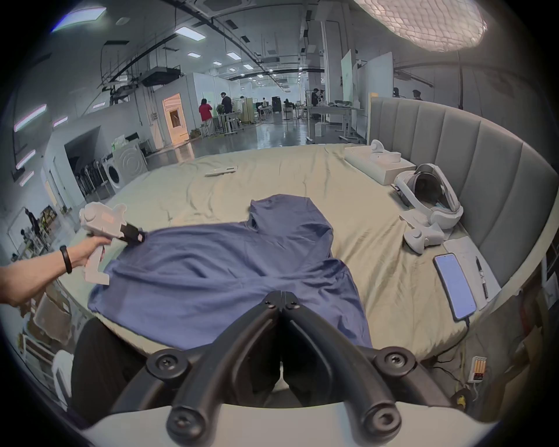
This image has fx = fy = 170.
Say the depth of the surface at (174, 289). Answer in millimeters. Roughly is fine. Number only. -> 277
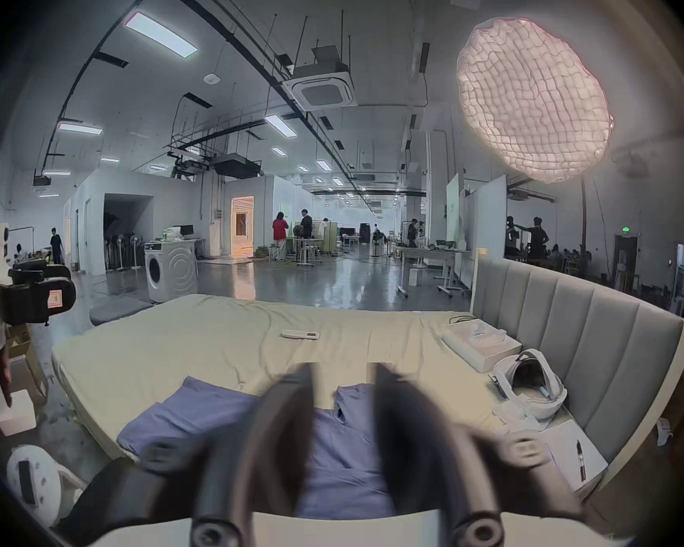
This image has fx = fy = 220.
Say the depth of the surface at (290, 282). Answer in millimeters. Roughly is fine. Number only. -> 4104
